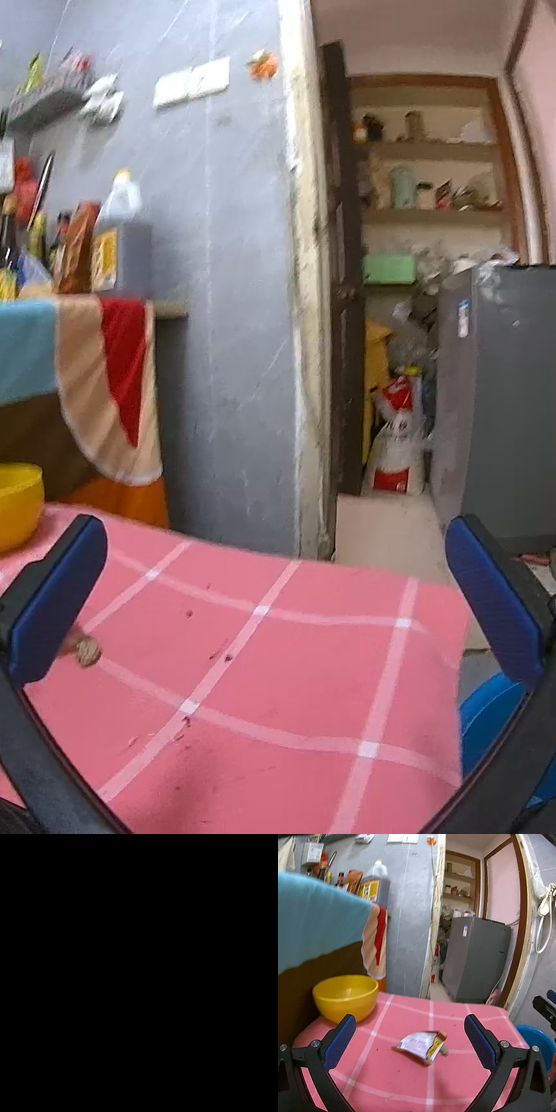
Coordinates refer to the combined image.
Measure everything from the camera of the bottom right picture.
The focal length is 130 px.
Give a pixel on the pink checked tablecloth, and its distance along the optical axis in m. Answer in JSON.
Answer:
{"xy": [386, 1076], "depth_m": 0.137}

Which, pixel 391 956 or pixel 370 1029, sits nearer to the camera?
pixel 370 1029

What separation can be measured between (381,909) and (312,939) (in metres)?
0.312

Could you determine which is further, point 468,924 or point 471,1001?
point 471,1001

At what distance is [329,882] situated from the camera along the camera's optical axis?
1.478 feet

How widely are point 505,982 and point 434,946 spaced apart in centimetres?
70.6

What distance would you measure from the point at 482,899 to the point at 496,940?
0.997 m

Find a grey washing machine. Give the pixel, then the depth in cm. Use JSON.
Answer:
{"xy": [476, 957], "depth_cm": 107.1}

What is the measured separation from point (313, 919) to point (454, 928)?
1.362m

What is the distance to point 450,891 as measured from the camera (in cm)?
165.9

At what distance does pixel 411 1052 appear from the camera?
0.572ft

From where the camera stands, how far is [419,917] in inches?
24.39

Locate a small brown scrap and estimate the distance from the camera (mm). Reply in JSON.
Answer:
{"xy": [444, 1051], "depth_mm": 197}

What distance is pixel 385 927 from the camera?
48.5cm

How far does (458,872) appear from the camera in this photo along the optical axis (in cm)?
154.0

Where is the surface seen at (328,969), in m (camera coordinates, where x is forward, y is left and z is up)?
(0.226, 0.182, 0.009)

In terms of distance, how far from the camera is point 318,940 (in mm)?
154

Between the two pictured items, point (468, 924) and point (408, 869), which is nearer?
point (408, 869)

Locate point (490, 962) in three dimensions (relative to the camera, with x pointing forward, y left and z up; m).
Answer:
(1.094, -0.693, 0.100)

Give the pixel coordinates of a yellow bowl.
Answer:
(346, 996)

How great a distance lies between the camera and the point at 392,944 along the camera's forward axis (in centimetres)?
65.8
